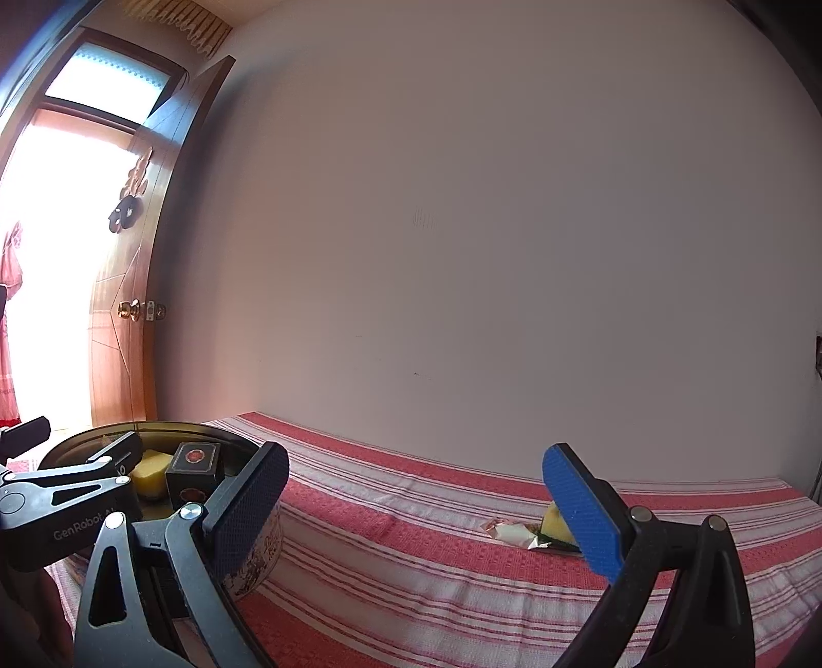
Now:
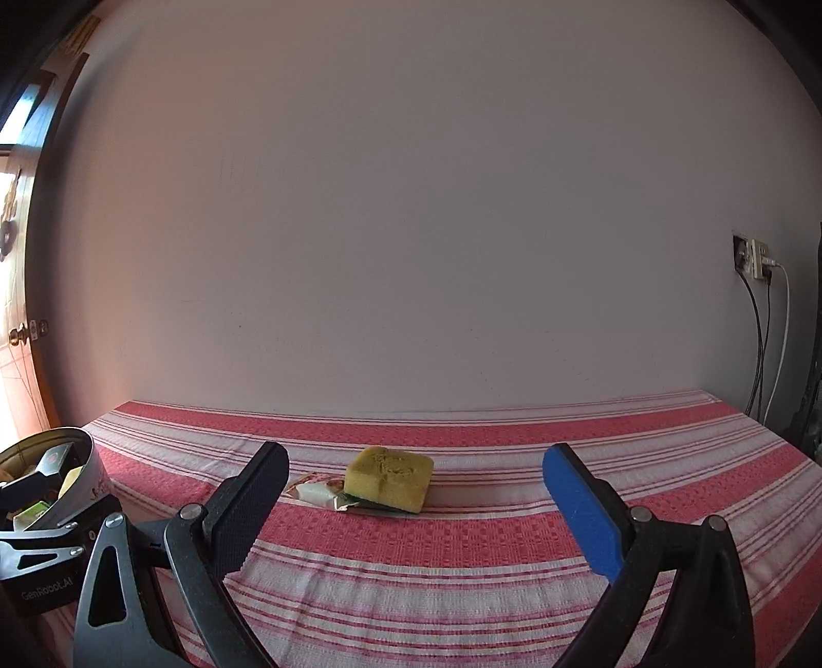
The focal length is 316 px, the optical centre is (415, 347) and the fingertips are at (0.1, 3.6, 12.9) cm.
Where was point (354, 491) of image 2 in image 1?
[551, 532]
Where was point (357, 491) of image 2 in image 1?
[554, 532]
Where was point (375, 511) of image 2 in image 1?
[560, 550]
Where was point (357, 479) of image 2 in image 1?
[556, 522]
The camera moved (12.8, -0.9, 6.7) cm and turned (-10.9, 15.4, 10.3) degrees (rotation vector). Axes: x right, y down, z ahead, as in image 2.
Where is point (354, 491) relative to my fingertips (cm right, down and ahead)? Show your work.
Match in image 1: (551, 532)
Lens distortion: too large to triangulate
Depth by eye ≈ 22.9 cm
Right of the camera ≈ -4.8 cm
Down from the camera ≈ 11.4 cm
Offset = (right, down, depth) − fingertips = (-4.8, 11.4, 22.9) − (0.1, 3.6, 12.9) = (-4.9, 7.8, 10.0) cm
Between the fingers? no
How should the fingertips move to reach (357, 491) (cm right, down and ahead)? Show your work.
Match in image 1: (554, 532)
Lens distortion: too large to triangulate
Depth by eye ≈ 22.9 cm
Right of the camera ≈ -4.6 cm
Down from the camera ≈ 11.4 cm
Offset = (right, down, depth) − fingertips = (-4.6, 11.4, 22.9) − (0.1, 3.6, 12.9) = (-4.7, 7.8, 10.0) cm
Between the fingers? no
